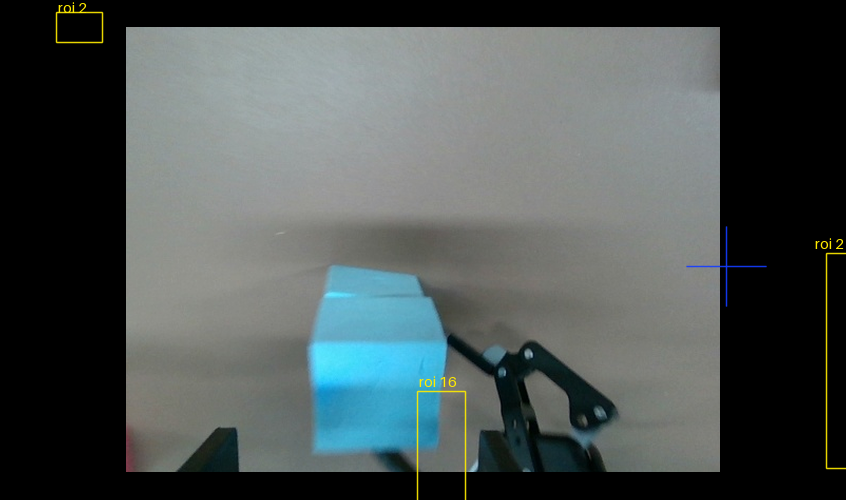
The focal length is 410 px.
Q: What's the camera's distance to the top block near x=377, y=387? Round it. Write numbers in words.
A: Nineteen centimetres.
